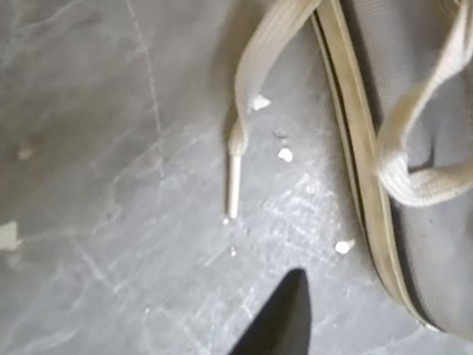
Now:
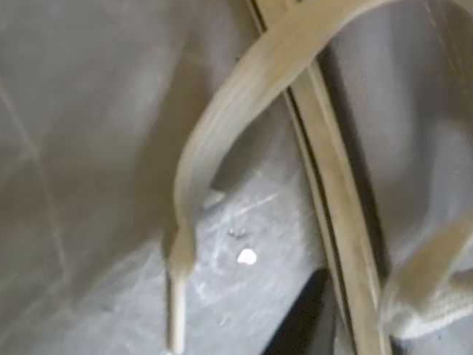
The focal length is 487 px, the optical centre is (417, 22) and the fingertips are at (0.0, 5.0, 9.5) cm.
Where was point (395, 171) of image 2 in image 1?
[393, 77]
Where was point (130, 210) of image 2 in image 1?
[204, 100]
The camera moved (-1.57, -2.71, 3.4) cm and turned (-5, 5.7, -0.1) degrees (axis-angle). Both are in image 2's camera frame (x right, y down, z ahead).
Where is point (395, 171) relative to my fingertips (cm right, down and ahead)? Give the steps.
In image 1: (393, 77)
Lens distortion: small
With the camera's turn undone = (393, 77) rotated by (5, -5.7, 0.1) degrees = (344, 34)
Parallax in y = 34 - 171 = -137 px
Pixels from centre = 34 - 22 = 12 px
Depth = (focal length * move down - pixels from centre * move ahead) / parallax = (487 * (-2.71) - 12 * 3.4) / (-137) = (-1319.77 - 40.8) / (-137) = -1360.57 / (-137) = 9.9 cm
Right of the camera ~ -0.5 cm
Down from the camera ~ 2.8 cm
From the fingertips = (right, down, depth) - fingertips = (-0.5, 2.8, 9.9) - (0.0, 5.0, 9.5) = (-0.5, -2.2, 0.4) cm
If I closed now, would that point be between the fingertips? maybe
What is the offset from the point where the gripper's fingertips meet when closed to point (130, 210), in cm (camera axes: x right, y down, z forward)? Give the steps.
In image 1: (204, 100)
Lens distortion: small
With the camera's turn undone = (204, 100) rotated by (5, -5.7, 0.1) degrees = (146, 59)
Parallax in y = 59 - 210 = -151 px
Pixels from centre = 59 - 22 = 37 px
Depth = (focal length * move down - pixels from centre * move ahead) / parallax = (487 * (-2.71) - 37 * 3.4) / (-151) = (-1319.77 - 125.8) / (-151) = -1445.57 / (-151) = 9.6 cm
Right of the camera ~ -5.7 cm
Down from the camera ~ 3.5 cm
From the fingertips = (right, down, depth) - fingertips = (-5.7, 3.5, 9.6) - (0.0, 5.0, 9.5) = (-5.7, -1.5, 0.1) cm
If I closed now, would that point be between the fingertips? no
